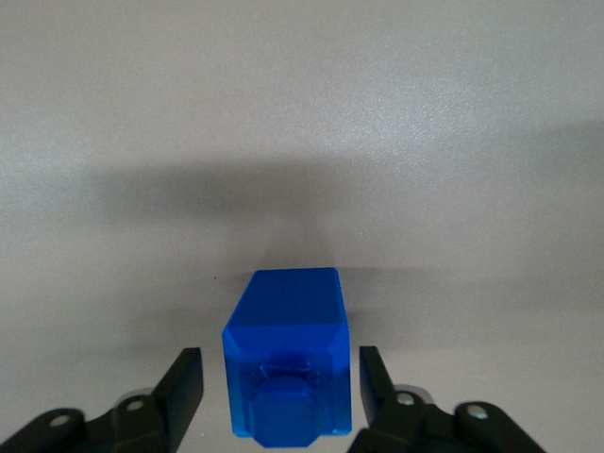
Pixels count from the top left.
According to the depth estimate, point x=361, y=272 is 192 millimeters from the camera.
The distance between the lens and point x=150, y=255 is 193 millimeters.
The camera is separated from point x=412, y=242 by 189 millimeters.
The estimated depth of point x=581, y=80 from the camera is 173 millimeters.
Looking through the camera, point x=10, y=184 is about 188 millimeters away.
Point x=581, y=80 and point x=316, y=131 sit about 130 millimeters from each other.
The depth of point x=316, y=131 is 180 millimeters.
